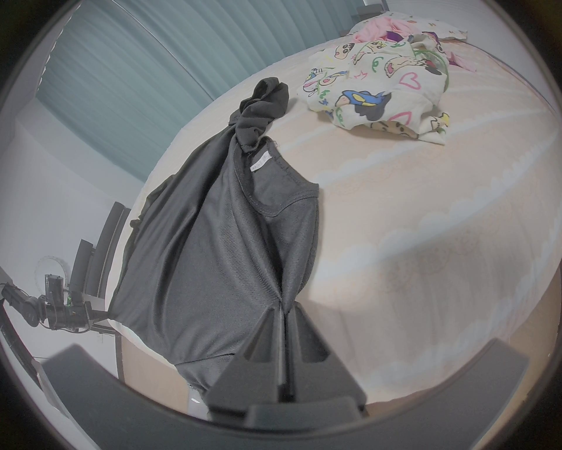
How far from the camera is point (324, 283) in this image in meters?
0.093

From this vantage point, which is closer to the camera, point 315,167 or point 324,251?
point 324,251

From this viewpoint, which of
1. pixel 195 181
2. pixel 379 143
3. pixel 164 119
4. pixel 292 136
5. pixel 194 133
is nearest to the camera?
pixel 379 143

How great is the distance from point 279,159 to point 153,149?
2.229 meters

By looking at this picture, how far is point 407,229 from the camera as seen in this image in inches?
3.21

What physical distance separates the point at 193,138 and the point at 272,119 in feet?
1.389

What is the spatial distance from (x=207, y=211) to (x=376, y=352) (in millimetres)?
209

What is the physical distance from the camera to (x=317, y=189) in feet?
0.388

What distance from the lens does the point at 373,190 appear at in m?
0.103

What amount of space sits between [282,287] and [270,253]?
0.028 meters

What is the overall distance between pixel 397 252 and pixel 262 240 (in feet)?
0.313

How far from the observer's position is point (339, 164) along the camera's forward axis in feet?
0.419

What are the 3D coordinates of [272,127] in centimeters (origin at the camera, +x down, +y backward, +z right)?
(-15.7, -21.6, -1.3)

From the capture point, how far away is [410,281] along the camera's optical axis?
6.9cm

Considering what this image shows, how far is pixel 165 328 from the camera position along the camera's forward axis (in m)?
0.132

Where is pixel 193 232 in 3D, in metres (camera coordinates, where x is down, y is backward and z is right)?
(0.009, -0.181, -0.113)

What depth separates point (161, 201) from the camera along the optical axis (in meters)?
0.272

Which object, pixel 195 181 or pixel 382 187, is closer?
pixel 382 187

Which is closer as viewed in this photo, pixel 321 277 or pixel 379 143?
pixel 321 277

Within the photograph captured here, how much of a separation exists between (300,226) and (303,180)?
5.1cm

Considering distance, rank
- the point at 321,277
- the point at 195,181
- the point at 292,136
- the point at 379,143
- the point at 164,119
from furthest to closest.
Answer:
the point at 164,119, the point at 195,181, the point at 292,136, the point at 379,143, the point at 321,277

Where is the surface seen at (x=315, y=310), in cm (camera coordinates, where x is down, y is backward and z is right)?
(5.4, -8.8, 2.2)

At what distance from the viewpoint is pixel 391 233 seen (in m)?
0.086
